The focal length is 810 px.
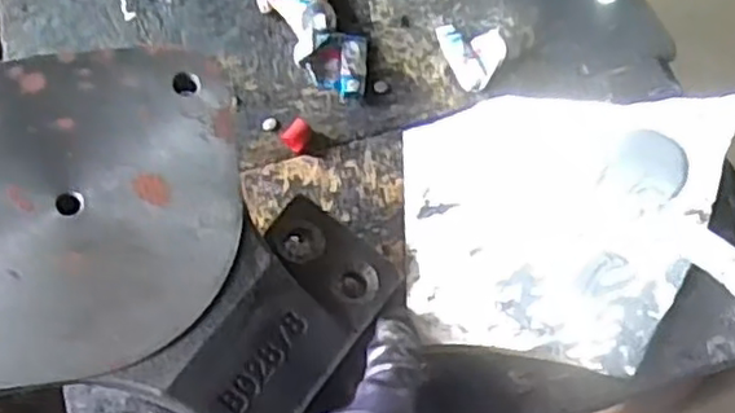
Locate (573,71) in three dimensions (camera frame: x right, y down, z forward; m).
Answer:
(0.115, -0.075, 0.450)

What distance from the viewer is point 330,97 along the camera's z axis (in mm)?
447

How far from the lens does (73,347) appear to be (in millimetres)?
322

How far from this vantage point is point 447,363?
0.376 metres

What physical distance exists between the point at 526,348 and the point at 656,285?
0.230 feet

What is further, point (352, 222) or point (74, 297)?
point (352, 222)

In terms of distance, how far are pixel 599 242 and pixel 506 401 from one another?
90 mm

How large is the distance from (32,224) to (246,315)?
91 mm

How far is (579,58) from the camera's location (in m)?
0.454

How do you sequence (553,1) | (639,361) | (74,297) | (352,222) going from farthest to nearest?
(553,1), (352,222), (639,361), (74,297)

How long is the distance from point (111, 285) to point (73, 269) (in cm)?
1.6

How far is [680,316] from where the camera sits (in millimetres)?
372

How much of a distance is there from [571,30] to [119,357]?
11.81 inches

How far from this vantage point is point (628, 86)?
44.2cm

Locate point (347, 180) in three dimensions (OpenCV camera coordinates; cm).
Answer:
(-1.0, -1.3, 42.3)

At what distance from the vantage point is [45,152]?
1.102ft

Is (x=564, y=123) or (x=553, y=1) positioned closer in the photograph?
(x=564, y=123)

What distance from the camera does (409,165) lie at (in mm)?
412

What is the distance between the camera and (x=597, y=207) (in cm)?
39.6

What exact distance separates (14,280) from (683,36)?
73.5 centimetres

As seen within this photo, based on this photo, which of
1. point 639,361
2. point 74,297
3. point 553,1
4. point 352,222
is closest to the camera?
point 74,297

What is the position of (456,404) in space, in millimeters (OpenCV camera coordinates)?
(39, 88, 358)

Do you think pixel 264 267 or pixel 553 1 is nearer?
pixel 264 267
